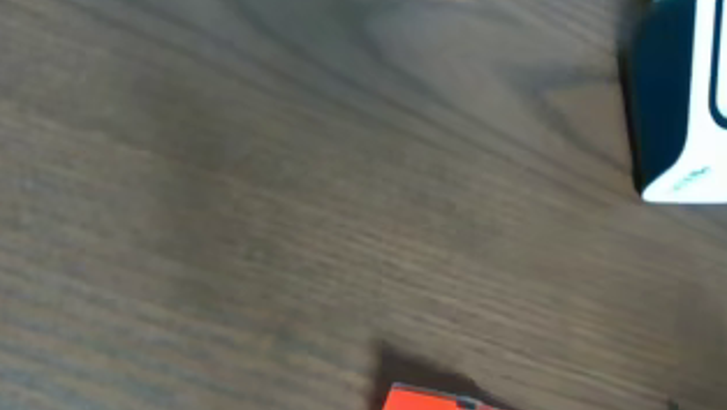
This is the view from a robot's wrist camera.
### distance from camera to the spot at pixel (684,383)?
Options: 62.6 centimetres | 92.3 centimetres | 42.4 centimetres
42.4 centimetres

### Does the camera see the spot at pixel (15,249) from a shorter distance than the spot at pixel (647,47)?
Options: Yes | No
Yes

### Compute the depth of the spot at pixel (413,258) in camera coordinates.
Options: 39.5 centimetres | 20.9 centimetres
39.5 centimetres

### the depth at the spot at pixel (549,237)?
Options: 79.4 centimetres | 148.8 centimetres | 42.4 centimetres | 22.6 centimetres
42.4 centimetres

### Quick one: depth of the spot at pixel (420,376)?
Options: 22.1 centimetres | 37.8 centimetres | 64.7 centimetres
37.8 centimetres

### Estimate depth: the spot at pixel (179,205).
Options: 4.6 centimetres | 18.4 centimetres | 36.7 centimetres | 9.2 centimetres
36.7 centimetres

